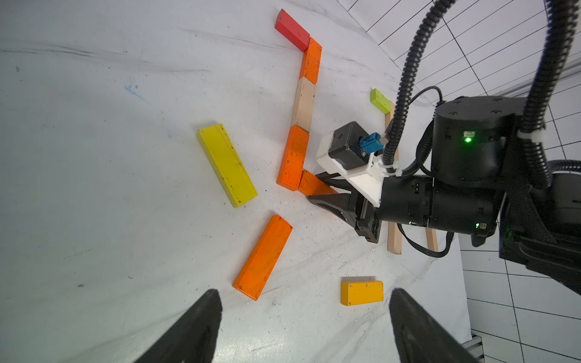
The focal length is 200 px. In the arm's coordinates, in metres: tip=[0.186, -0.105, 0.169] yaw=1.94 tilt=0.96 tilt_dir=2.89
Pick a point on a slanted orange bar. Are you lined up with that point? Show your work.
Slanted orange bar: at (253, 277)
Where the gripper would land, going straight down: (206, 266)
Error right in the image ~ 0.045 m
Error up in the image ~ -0.013 m
Image right, in the arm's axes = (cos(yaw), sin(yaw)) = (cos(1.94), sin(1.94)) = (-0.361, 0.933)
Image up, in the arm's axes = (-sin(yaw), cos(yaw)) = (-0.933, -0.361)
Move = error right * image right + error up * image up = 0.045 * (-0.361, 0.933) + (-0.013) * (-0.933, -0.361) = (-0.004, 0.047) m
New position = tip + move = (0.186, -0.105) + (-0.004, 0.047) = (0.182, -0.058) m
Length of the move = sqrt((-0.004)**2 + 0.047**2) = 0.047 m
Lined up (within 0.02 m)? 0.047 >= 0.02, so no
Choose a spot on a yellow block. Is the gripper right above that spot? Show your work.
Yellow block: at (212, 136)
Where the gripper would land, going straight down: (206, 266)
Error right in the image ~ -0.011 m, after correcting for the viewing angle (in raw pixels, the point is right of the landing spot)
Error up in the image ~ 0.127 m
Image right, in the arm's axes = (cos(yaw), sin(yaw)) = (cos(1.94), sin(1.94)) = (-0.361, 0.933)
Image up, in the arm's axes = (-sin(yaw), cos(yaw)) = (-0.933, -0.361)
Move = error right * image right + error up * image up = -0.011 * (-0.361, 0.933) + 0.127 * (-0.933, -0.361) = (-0.115, -0.056) m
New position = tip + move = (0.186, -0.105) + (-0.115, -0.056) = (0.071, -0.161) m
Length of the move = sqrt((-0.115)**2 + (-0.056)**2) = 0.128 m
Lined up (within 0.02 m)? 0.128 >= 0.02, so no
